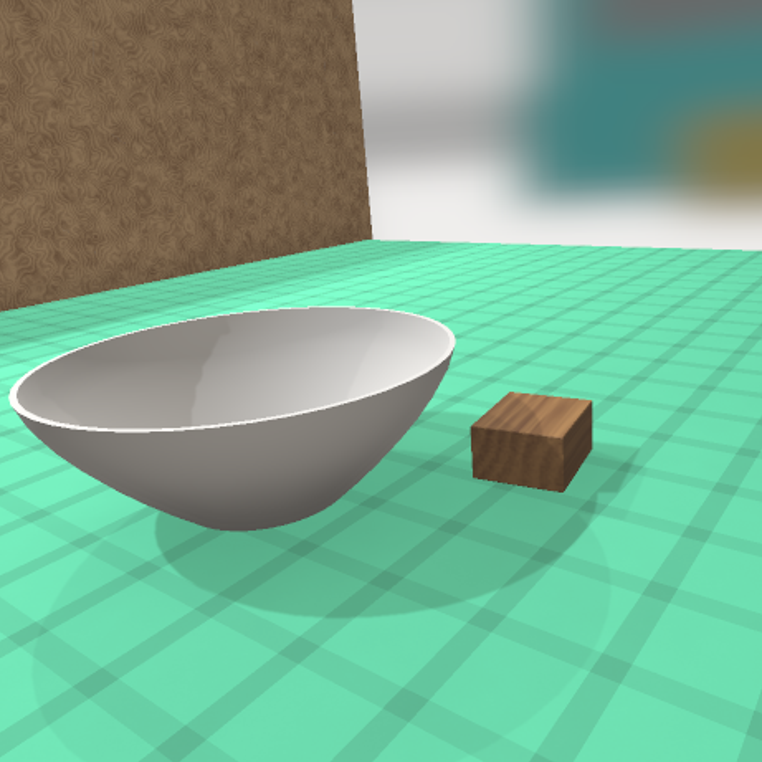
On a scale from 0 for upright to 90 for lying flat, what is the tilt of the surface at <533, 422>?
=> 90 deg
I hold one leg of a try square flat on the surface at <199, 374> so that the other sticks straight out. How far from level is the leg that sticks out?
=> 37 deg
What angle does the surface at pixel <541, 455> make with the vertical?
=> 0 deg
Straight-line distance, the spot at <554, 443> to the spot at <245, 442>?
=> 12.1 cm
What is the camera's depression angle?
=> 18 deg
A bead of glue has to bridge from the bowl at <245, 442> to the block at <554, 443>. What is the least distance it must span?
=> 2.1 cm
